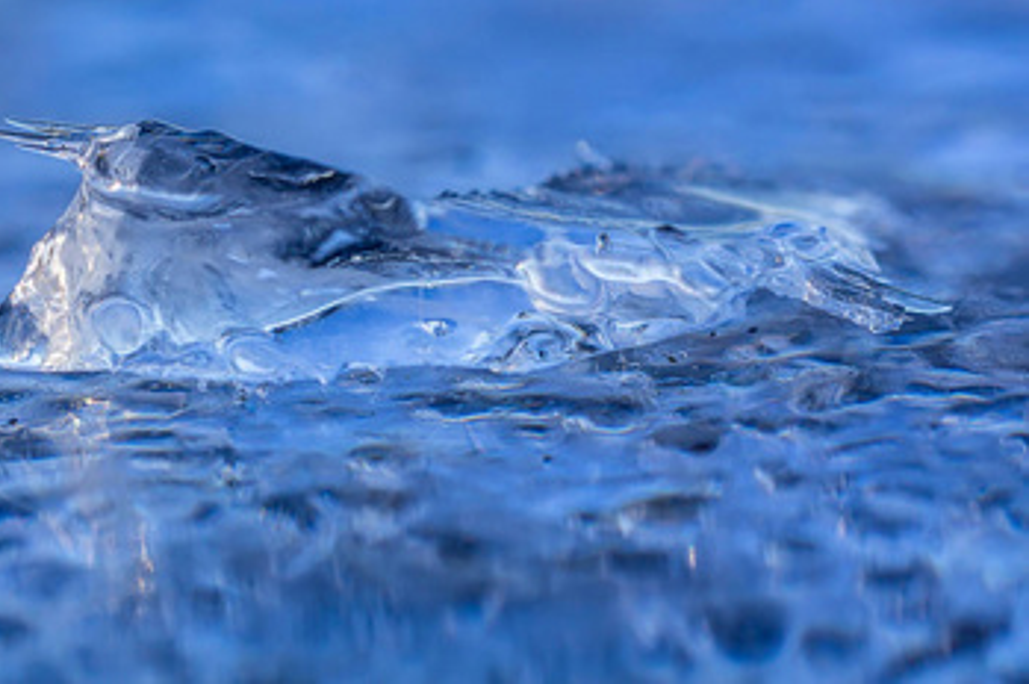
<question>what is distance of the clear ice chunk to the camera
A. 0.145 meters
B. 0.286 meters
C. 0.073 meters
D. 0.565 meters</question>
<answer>B</answer>
